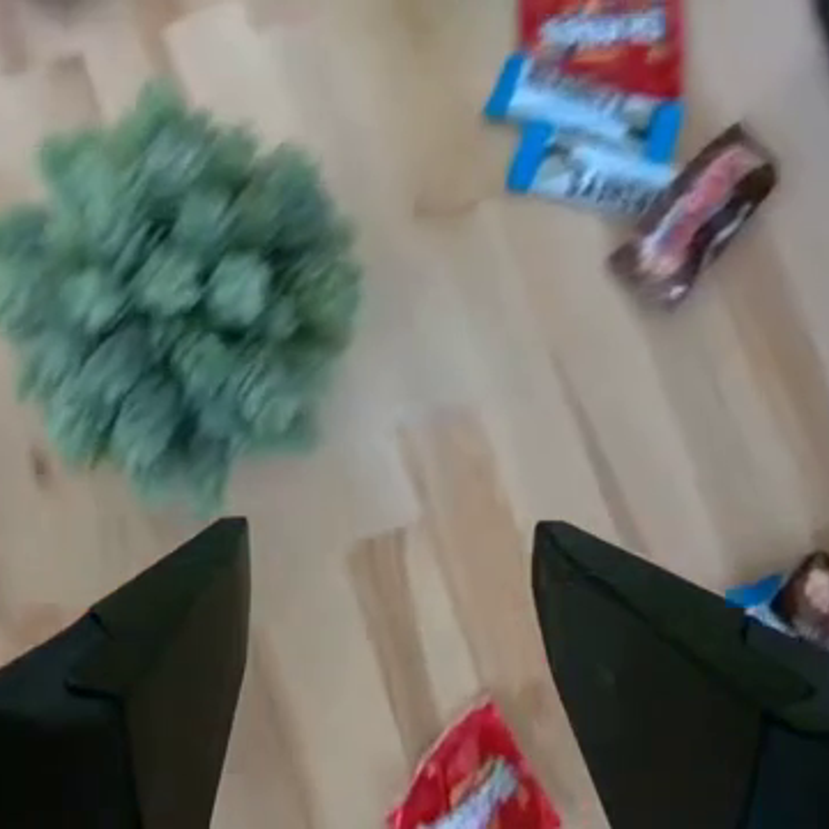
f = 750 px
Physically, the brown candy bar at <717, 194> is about 9.1 centimetres in length.
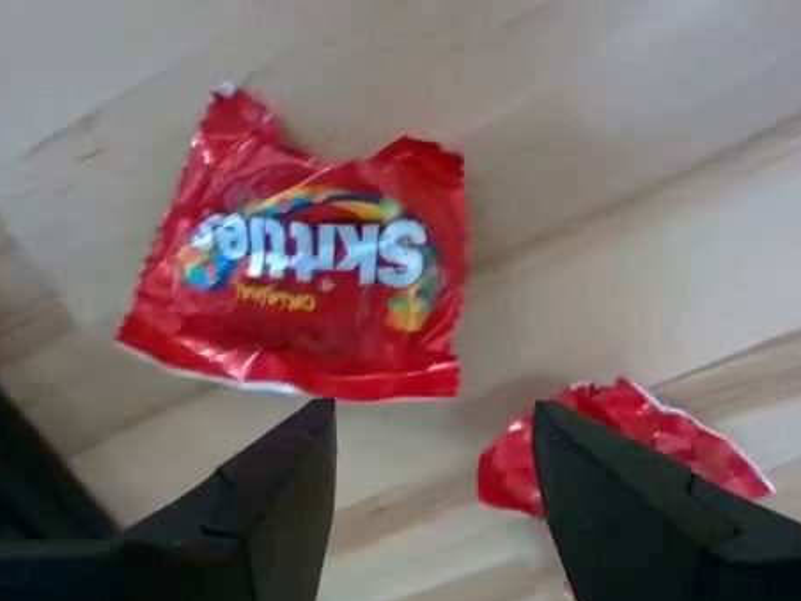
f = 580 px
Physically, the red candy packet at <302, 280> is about 7.4 centimetres in length.
